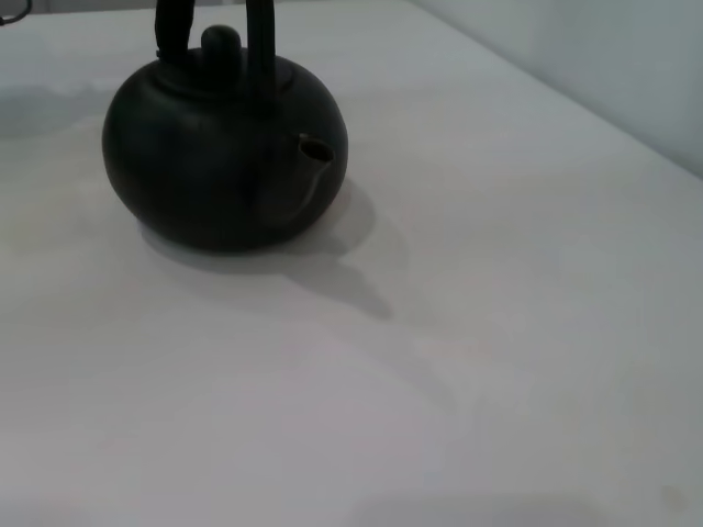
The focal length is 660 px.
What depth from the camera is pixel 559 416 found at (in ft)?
0.906

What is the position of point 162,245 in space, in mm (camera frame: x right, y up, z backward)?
(-106, 11, -361)

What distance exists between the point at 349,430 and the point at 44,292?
0.552 ft

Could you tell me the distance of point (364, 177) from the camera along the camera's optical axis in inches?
17.03

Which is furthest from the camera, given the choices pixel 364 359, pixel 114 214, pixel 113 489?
pixel 114 214

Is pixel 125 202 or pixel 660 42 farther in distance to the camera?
pixel 660 42

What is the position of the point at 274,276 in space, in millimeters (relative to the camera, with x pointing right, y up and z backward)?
(-44, -6, -344)

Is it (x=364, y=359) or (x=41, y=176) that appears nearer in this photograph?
(x=364, y=359)

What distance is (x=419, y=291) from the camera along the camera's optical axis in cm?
33.9

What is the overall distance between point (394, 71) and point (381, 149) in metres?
0.154

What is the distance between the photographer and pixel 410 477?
249mm

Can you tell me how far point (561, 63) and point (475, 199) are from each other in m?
0.215

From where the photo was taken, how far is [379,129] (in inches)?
19.41

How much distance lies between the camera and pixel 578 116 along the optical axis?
527 millimetres

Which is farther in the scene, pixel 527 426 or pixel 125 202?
pixel 125 202

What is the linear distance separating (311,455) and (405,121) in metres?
0.315

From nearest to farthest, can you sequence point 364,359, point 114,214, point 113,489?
point 113,489 < point 364,359 < point 114,214

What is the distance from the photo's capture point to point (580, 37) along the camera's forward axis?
0.533 meters

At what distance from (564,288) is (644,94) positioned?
0.728ft

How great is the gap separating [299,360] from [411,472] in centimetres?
7.3

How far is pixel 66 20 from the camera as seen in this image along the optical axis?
0.660 metres

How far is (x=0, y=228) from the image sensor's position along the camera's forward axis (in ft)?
1.202

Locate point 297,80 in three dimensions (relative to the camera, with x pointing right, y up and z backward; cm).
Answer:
(-3.2, 9.5, -34.2)
